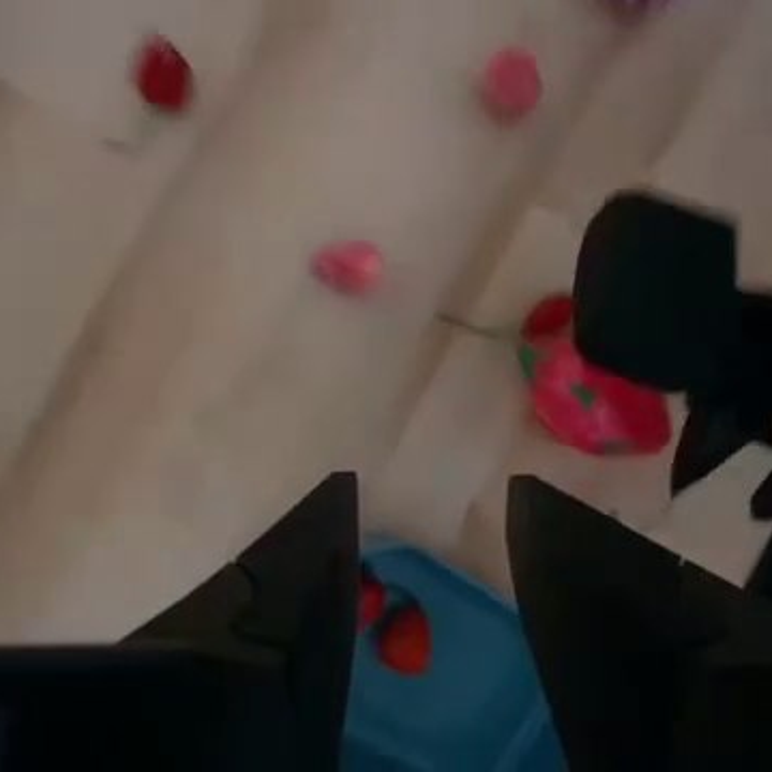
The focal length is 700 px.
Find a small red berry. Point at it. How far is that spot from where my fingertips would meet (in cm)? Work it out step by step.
Where the fingertips would meet: pixel (433, 514), depth ≈ 11.0 cm
Small red berry: pixel (161, 73), depth ≈ 27.3 cm
Ahead = object depth - fingertip depth = 27.3 - 11.0 = 16.3 cm
Right of the fingertips ≈ -9.2 cm
Down from the fingertips ≈ -14.5 cm
Distance = sqrt(ahead^2 + right^2 + down^2) = sqrt(16.3^2 + (-9.2)^2 + (-14.5)^2) = 23.7 cm
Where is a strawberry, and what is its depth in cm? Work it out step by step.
Location: (404, 633)
Edge pixels: (404, 605), (404, 674)
Span in pixels = 674 - 605 = 69 px
True span ≈ 2.9 cm
Distance = focal length * true span / span in pixels = 700 * 2.9 / 69 = 29.4 cm
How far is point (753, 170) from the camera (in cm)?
34.0
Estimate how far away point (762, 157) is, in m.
0.340
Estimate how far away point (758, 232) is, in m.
0.341
